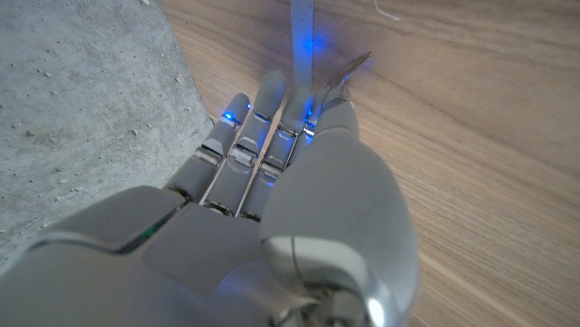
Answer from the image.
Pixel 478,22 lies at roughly 8.9 cm from the camera.
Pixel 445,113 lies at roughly 12.0 cm from the camera.
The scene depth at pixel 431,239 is 19.4 cm.
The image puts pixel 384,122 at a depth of 15.0 cm.
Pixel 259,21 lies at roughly 16.7 cm from the camera.
